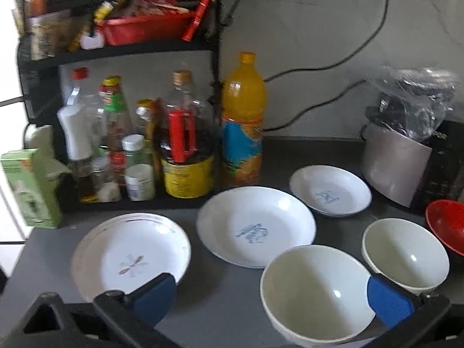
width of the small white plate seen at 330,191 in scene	183 mm
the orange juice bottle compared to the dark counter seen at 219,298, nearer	The dark counter
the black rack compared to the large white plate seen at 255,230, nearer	The black rack
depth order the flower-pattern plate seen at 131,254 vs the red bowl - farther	The red bowl
